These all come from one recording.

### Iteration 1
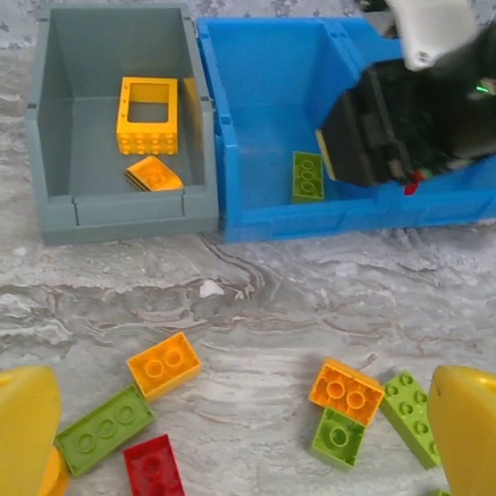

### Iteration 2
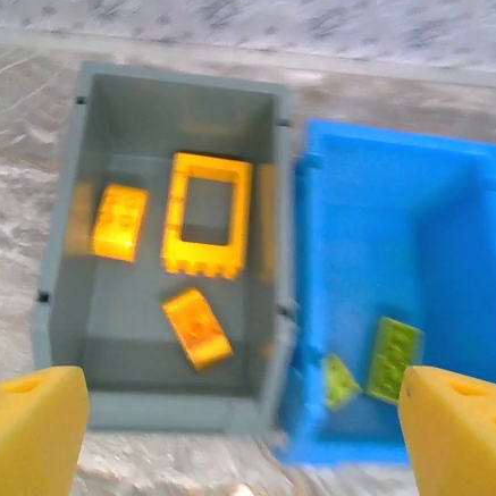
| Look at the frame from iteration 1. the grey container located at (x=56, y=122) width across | 148 mm |
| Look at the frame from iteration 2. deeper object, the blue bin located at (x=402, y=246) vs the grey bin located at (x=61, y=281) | the blue bin |
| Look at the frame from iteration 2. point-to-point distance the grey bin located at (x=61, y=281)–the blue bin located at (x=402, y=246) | 308 mm |
